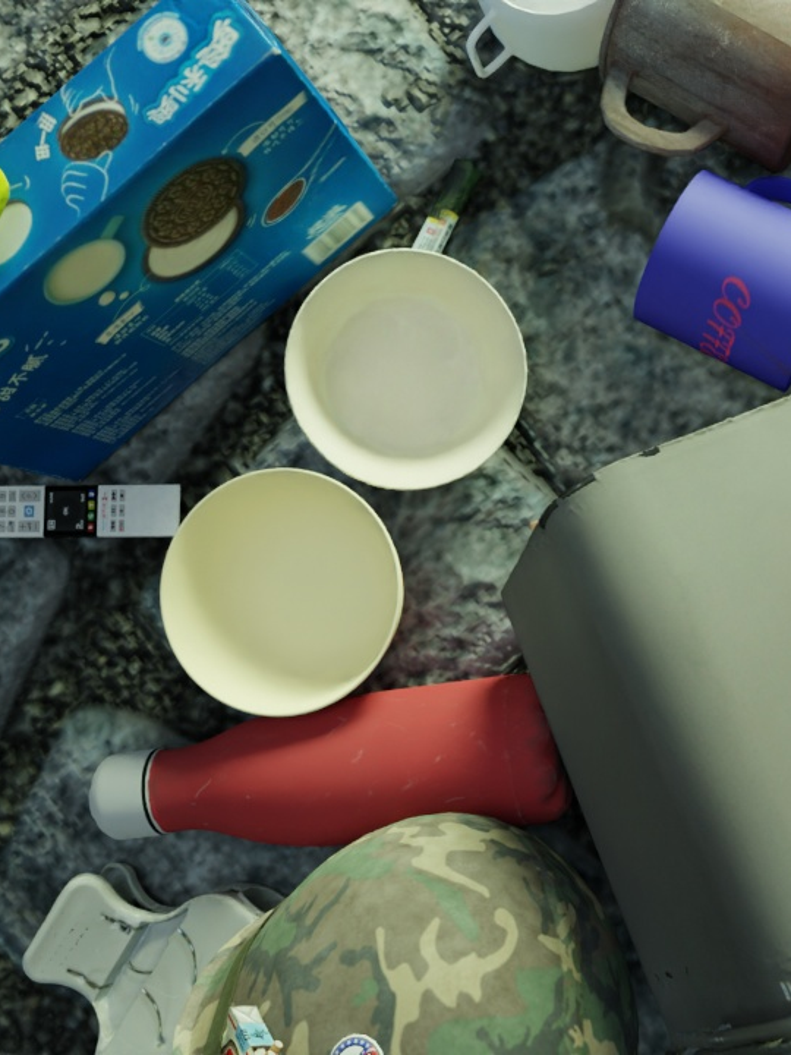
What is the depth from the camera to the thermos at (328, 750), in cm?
66.6
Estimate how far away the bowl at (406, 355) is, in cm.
67.2
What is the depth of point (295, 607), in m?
0.636
